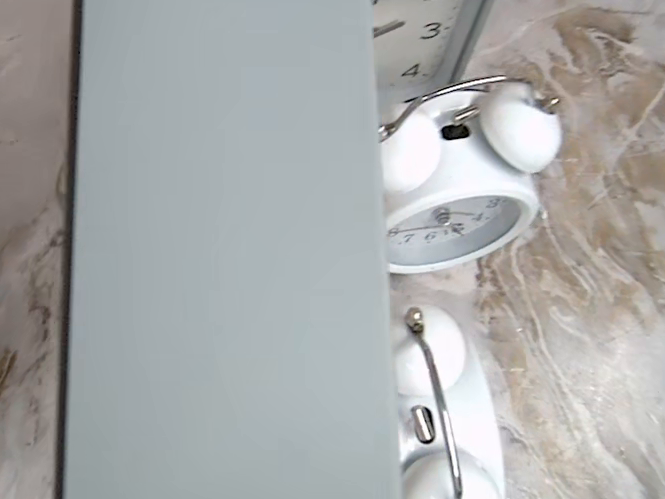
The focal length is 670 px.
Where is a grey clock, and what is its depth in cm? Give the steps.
Location: (222, 241)
Endpoints: (65, 329), (388, 329)
Apparent size = 388 − 65 = 323 px
Actual size ≈ 3.8 cm
Distance = focal length × actual size ÷ apparent size = 670 × 3.8 ÷ 323 = 7.9 cm
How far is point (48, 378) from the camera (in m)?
0.338
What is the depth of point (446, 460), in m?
0.235
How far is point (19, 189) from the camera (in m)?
0.366
